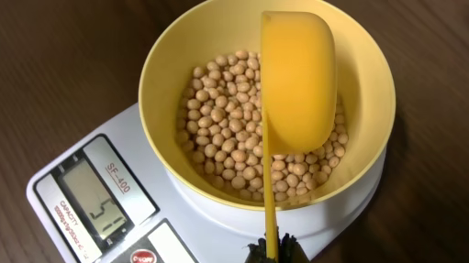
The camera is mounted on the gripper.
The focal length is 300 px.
Prompt: Edge to edge, how wide is the display? Answer in cm. Digits only.
Response: 1.9

Prompt: Q: distance between the scale seen at [151, 242] and the yellow scoop seen at [298, 68]? Answer in cm. Digits only.
Response: 13.0

Prompt: between the yellow scoop and the scale which is further from camera
Response: scale

Prompt: Camera distance of the display? Answer in cm. Digits only.
Response: 18.6

